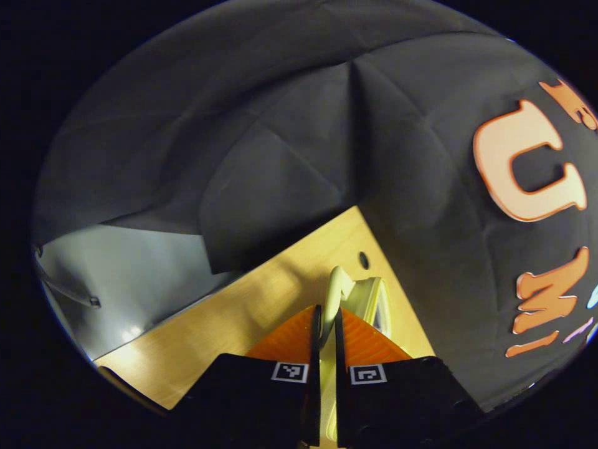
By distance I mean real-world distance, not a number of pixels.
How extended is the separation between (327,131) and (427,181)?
1.080 feet

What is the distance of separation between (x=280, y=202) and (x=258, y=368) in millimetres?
672

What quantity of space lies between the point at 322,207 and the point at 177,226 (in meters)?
0.763

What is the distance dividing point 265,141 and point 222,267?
0.684m

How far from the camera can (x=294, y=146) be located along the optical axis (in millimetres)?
592

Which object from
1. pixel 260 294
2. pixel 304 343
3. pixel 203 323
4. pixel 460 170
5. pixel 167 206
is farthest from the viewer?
pixel 167 206

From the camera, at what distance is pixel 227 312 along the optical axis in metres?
0.224

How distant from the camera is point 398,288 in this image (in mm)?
592

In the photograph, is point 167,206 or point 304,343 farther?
point 167,206

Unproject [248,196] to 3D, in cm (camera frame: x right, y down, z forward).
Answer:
(-19.4, -11.8, 73.2)

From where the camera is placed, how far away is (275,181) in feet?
2.228

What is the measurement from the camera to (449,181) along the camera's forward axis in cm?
37.7

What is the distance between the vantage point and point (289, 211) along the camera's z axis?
2.363 feet

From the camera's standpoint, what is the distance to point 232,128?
55.0 centimetres

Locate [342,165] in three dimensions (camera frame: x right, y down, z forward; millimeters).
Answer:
(127, -202, 564)

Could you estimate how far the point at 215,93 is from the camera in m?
0.383

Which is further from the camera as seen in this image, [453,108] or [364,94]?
[364,94]

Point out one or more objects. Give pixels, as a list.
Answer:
- lid handle (334, 293)
